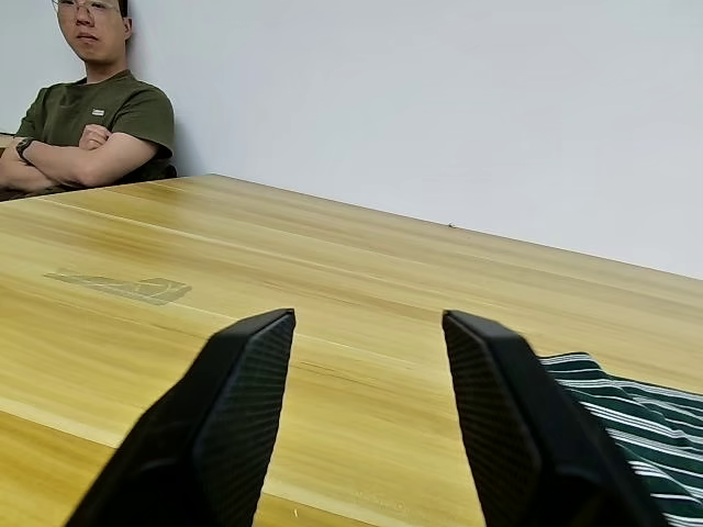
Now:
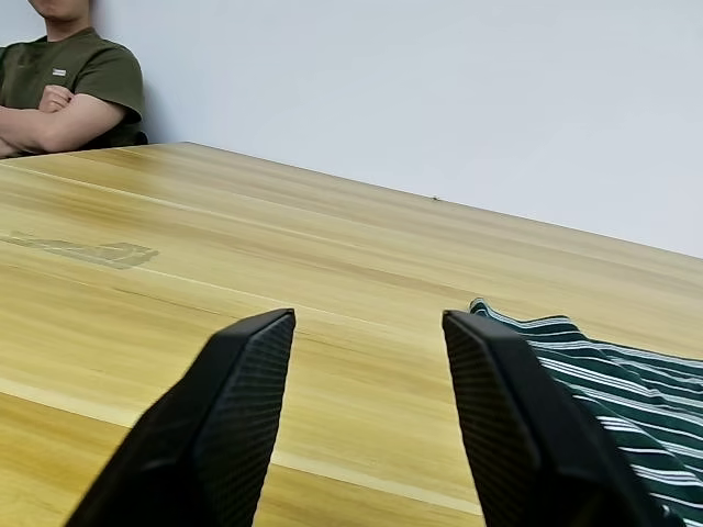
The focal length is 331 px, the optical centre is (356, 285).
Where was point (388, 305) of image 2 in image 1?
[407, 339]
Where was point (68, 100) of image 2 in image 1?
[106, 138]
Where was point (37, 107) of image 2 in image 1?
[78, 144]
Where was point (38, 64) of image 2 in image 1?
[79, 104]
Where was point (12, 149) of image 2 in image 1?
[52, 183]
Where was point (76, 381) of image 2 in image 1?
[120, 418]
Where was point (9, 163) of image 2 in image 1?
[53, 198]
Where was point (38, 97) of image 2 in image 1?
[79, 135]
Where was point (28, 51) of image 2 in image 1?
[69, 92]
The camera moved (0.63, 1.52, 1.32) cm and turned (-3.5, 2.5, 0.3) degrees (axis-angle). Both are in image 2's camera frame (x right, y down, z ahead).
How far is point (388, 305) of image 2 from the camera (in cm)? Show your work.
Match in image 1: (407, 339)
Lens distortion: small
Corrected for the turn = (407, 339) rotated by (3.5, -2.5, -0.3) degrees = (392, 318)
Parallax in y = 318 − 305 = 13 px
Pixels from centre = 318 − 285 = 33 px
Depth = (focal length × move down − pixels from centre × move ahead) ÷ parallax = (331 × 1.52 − 33 × 1.32) ÷ 13 = (503.12 − 43.56) ÷ 13 = 459.56 ÷ 13 = 35.4 cm
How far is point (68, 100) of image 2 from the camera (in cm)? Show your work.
Match in image 1: (106, 138)
Lens distortion: small
Corrected for the turn = (106, 138) rotated by (3.5, -2.5, -0.3) degrees = (73, 109)
Parallax in y = 109 − 100 = 9 px, too small to triangulate
Depth by eye ≈ 75.6 cm
